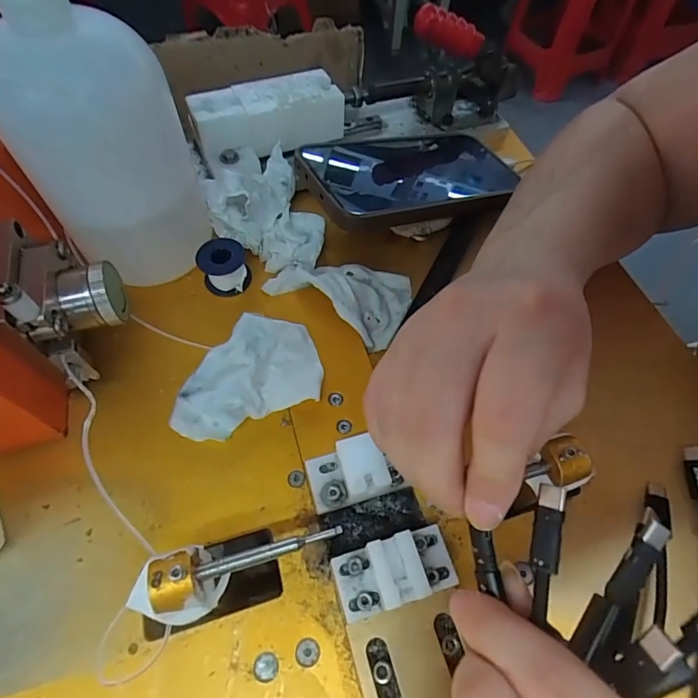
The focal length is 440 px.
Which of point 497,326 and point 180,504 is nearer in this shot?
point 497,326

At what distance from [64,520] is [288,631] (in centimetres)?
11.9

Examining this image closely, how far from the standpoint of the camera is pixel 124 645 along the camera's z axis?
0.19 m

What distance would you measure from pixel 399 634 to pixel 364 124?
342 millimetres

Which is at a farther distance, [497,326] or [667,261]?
[667,261]

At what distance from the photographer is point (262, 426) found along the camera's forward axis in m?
0.24

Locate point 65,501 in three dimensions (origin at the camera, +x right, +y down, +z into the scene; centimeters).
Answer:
(-13.9, 7.5, 21.6)

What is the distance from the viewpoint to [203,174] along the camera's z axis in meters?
0.32

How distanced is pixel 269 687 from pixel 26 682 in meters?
0.10

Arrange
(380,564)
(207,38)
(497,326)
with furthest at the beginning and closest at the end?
1. (207,38)
2. (380,564)
3. (497,326)

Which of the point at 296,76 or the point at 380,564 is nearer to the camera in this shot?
the point at 380,564

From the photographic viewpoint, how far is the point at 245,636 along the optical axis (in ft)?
0.62

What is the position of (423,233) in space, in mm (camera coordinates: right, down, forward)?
(51, -79, 299)

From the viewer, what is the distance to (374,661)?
18.1cm

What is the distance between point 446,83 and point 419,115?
31 millimetres

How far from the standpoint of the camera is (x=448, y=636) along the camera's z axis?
7.32 inches

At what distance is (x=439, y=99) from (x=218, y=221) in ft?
0.68

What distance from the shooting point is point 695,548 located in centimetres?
21.3

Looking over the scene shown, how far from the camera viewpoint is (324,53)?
362 mm

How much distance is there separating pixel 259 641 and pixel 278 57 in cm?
40.2

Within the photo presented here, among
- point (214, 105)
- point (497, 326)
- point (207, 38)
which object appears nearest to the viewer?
point (497, 326)

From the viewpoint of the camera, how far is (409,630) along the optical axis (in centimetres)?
18.5

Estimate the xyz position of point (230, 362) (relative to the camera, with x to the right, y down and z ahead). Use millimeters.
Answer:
(-63, 7, 234)
